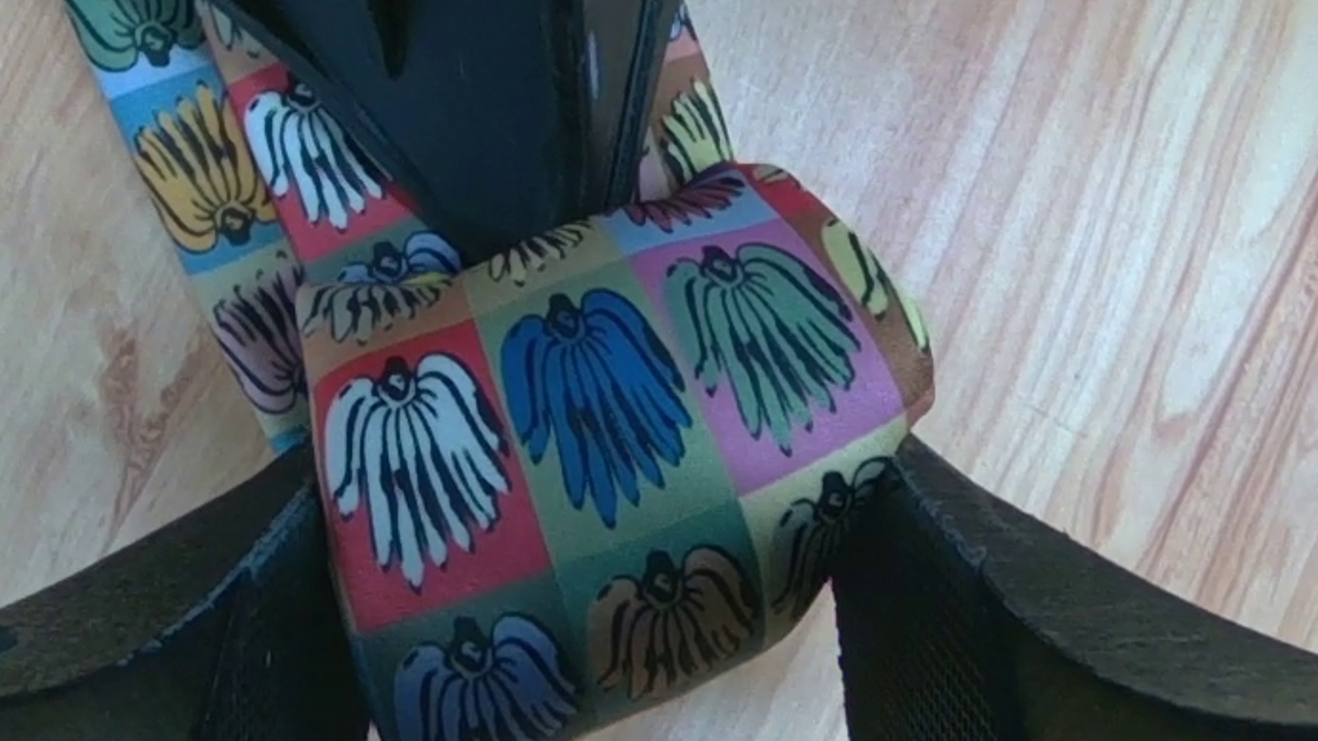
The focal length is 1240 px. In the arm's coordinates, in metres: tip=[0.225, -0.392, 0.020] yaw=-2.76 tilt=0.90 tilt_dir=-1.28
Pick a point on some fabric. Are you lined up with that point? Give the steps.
Fabric: pixel (604, 410)
Spot straight below the gripper: (610, 415)
Gap right in the picture ≈ -0.005 m
Gap up in the picture ≈ 0.004 m
Picture right, in the arm's axes = (cos(yaw), sin(yaw)) = (cos(-2.76), sin(-2.76)) = (-0.928, -0.372)
Picture up, in the arm's axes = (-sin(yaw), cos(yaw)) = (0.372, -0.928)
Move = gap right × picture right + gap up × picture up = -0.005 × (-0.928, -0.372) + 0.004 × (0.372, -0.928) = (0.006, -0.002) m
New position = tip + move = (0.225, -0.392) + (0.006, -0.002) = (0.231, -0.394) m
Distance to move = √(0.006² + (-0.002)²) = 0.006 m
Lined up (within 0.02 m)? 0.006 < 0.02, so yes
